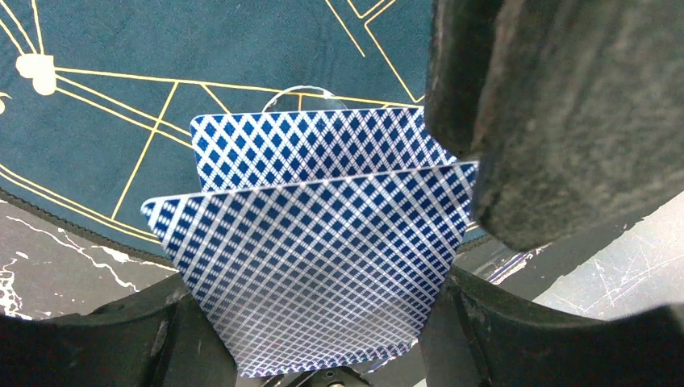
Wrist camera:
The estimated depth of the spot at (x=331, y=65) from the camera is 21 centimeters.
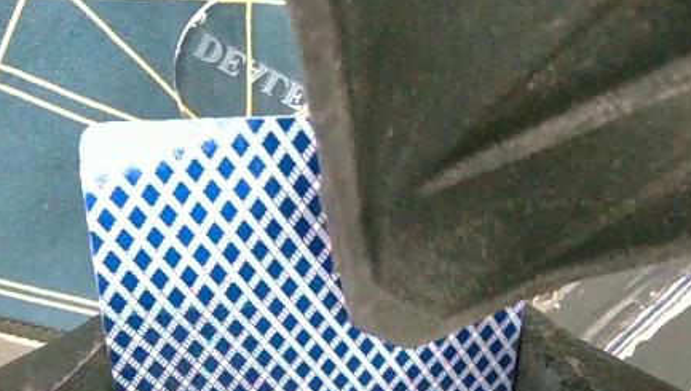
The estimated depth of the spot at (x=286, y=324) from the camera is 10 centimeters.
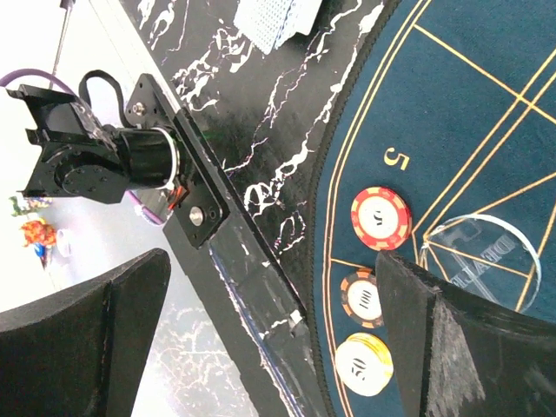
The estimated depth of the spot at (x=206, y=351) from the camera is 42 centimeters.
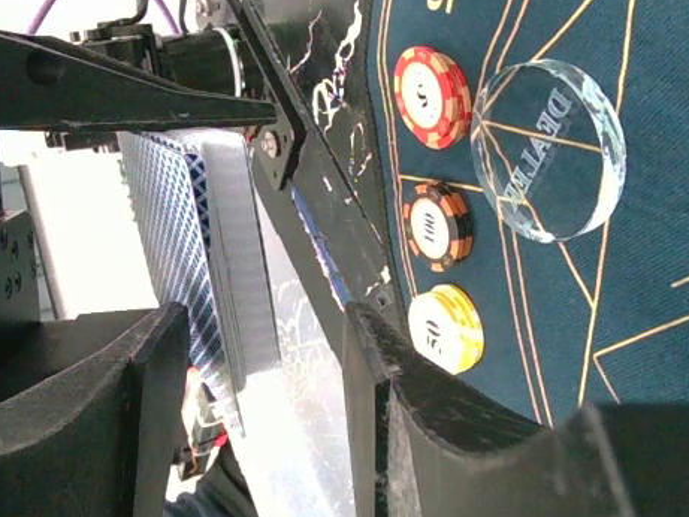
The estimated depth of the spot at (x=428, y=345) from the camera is 32 centimeters.
